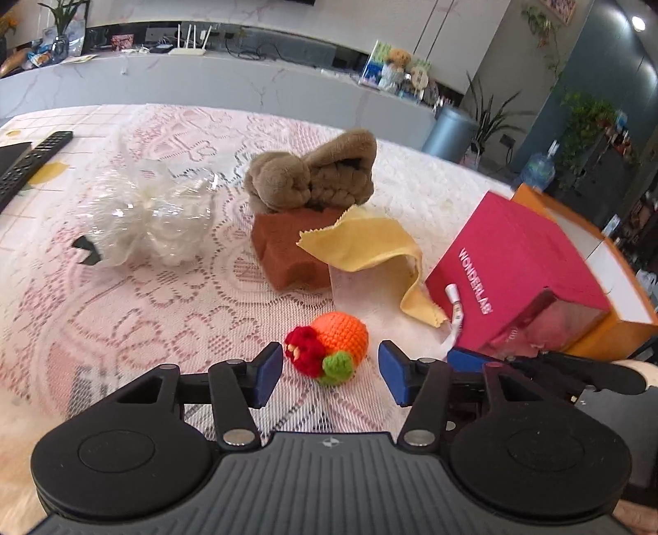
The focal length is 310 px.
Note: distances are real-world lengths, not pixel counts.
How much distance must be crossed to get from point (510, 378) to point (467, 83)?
7.306 feet

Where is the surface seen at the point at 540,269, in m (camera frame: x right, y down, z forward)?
(0.140, -0.004, 0.168)

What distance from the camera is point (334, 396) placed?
7.70 inches

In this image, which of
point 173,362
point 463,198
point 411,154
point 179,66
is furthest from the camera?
point 179,66

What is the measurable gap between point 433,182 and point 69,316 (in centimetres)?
52.5

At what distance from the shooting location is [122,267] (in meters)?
0.208

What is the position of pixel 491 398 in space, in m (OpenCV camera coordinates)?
(0.044, 0.033, 0.070)

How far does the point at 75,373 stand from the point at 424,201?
449mm

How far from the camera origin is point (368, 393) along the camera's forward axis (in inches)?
7.97

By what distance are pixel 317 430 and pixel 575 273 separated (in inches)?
9.15

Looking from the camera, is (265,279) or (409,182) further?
(409,182)

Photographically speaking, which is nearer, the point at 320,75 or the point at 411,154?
the point at 411,154

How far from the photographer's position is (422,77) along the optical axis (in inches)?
60.46

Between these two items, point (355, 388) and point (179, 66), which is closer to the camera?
point (355, 388)

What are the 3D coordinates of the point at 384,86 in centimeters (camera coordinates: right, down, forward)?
(32.7, -111.3, 154.0)

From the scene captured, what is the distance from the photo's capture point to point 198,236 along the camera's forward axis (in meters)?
0.215

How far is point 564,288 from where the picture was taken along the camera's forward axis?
16.7 centimetres

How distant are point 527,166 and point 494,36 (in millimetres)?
1128

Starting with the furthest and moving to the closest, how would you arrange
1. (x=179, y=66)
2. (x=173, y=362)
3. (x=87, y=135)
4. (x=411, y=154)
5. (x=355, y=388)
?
(x=179, y=66), (x=411, y=154), (x=87, y=135), (x=355, y=388), (x=173, y=362)

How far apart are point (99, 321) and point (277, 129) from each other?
39.7 centimetres

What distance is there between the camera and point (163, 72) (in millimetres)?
1175

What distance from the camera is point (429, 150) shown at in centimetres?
162.9

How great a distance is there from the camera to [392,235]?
0.246 metres
